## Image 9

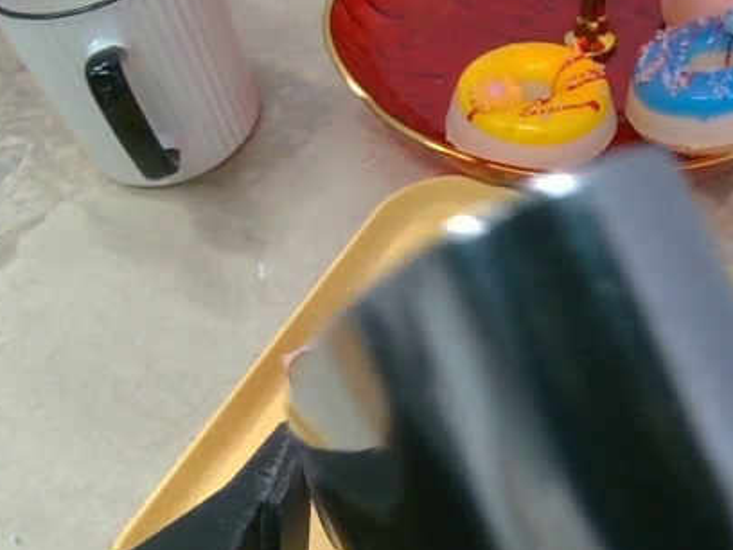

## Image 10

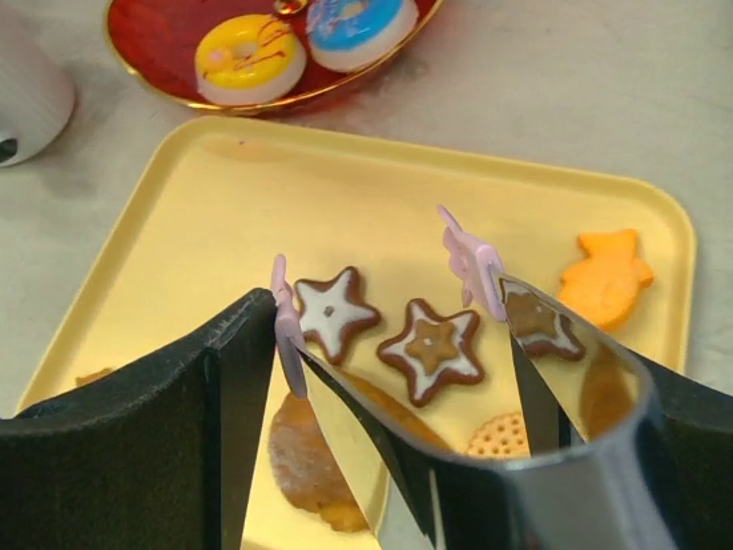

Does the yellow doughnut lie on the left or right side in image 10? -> Left
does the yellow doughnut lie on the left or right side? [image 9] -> Right
